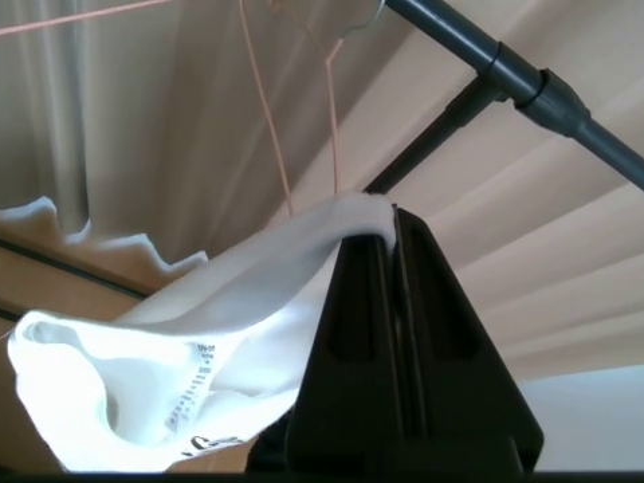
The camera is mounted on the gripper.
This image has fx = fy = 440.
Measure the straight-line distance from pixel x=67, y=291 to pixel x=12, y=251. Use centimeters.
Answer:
16.4 centimeters
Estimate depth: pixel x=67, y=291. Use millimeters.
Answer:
1156 millimeters
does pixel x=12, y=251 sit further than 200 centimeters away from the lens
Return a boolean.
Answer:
false
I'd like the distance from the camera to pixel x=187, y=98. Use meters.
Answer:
0.727 meters
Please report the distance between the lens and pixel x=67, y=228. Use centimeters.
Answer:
118.6 centimeters
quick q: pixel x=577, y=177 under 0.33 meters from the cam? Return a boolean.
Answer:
false
